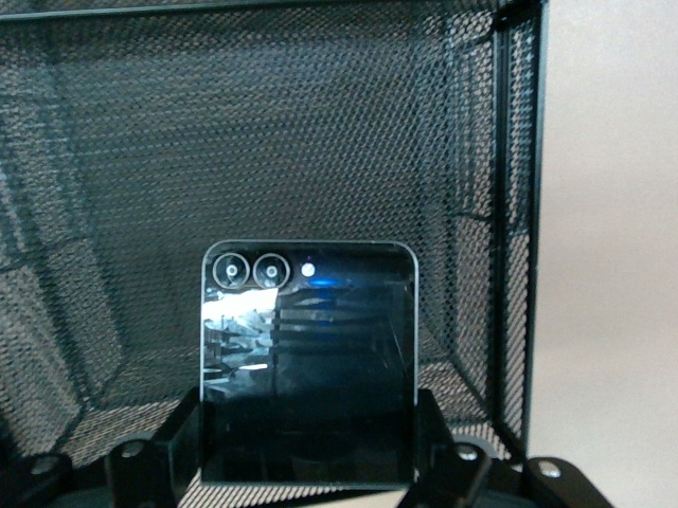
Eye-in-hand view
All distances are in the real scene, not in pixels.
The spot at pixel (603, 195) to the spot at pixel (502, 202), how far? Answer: Approximately 20.4 centimeters
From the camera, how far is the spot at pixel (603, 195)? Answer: Approximately 32.9 centimeters
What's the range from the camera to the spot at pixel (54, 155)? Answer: Approximately 25.8 centimeters
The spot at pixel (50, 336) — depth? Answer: Approximately 23.0 centimeters
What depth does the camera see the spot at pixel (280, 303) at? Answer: Approximately 14.0 centimeters
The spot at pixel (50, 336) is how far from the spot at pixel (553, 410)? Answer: Approximately 40.7 centimeters
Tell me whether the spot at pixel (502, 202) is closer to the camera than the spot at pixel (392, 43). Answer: Yep
